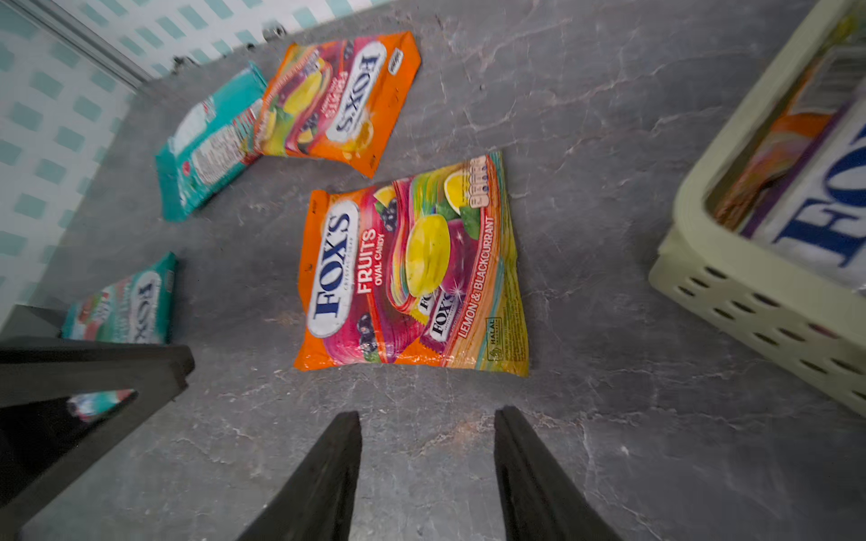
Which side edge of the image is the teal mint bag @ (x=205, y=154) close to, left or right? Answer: left
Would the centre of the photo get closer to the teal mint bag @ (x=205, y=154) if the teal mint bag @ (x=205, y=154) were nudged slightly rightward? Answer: yes
